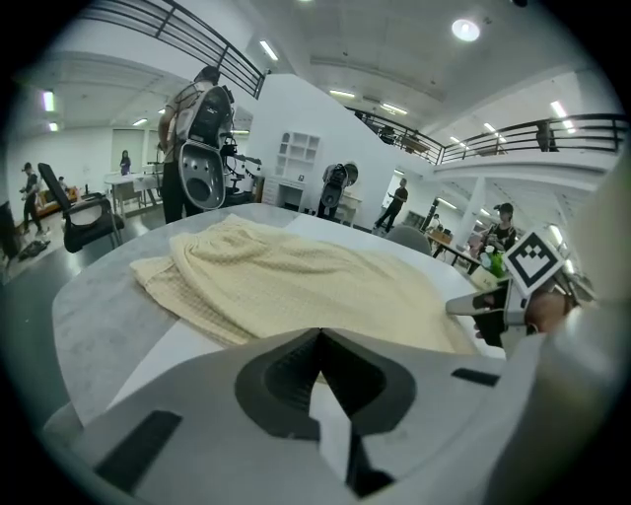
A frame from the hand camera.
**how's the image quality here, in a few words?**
bright but a bit soft, fisheye distortion

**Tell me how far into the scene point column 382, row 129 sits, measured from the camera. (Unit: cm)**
406

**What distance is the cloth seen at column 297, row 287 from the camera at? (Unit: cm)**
19

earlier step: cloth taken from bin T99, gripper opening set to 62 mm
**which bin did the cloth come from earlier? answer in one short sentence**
the cloth came from bin T99.

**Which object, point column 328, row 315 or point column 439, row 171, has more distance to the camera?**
point column 439, row 171

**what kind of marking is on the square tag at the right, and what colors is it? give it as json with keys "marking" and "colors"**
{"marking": "blocky fiducial-style pattern", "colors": ["black", "white"]}

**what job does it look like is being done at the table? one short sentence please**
it looks like someone is folding or handling a cloth with grippers.

